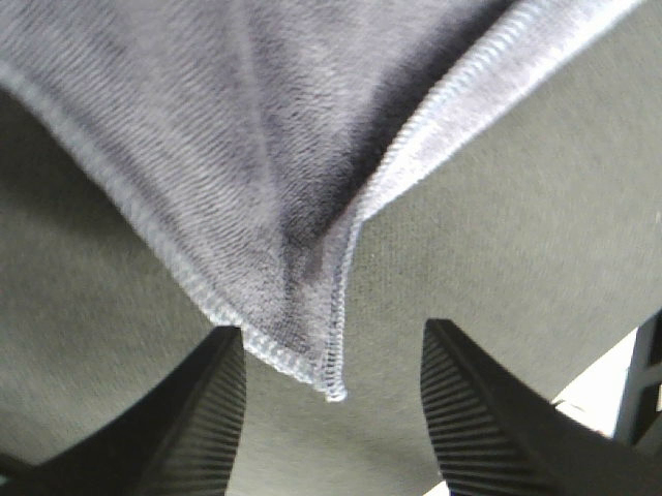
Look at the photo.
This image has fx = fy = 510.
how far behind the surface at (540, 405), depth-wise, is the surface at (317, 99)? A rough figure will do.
0.05 meters

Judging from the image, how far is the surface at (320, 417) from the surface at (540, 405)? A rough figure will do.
0.15 meters

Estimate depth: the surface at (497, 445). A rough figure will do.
0.08 meters

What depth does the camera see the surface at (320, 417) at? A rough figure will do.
0.21 meters

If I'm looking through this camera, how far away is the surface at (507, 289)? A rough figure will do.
0.19 meters

